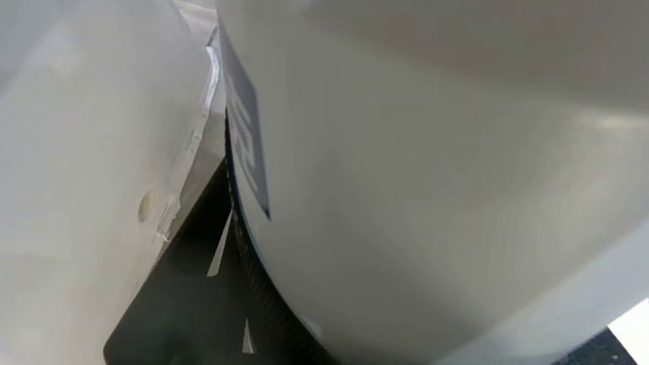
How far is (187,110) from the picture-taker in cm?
29.2

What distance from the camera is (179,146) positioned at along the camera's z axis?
28.7 cm

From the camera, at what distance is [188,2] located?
1.090ft

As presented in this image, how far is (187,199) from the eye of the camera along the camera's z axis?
0.279 meters

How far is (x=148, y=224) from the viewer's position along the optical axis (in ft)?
0.844

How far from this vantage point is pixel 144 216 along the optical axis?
254 millimetres

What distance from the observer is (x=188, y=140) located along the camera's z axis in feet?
0.970

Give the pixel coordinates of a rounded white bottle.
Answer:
[450,201]
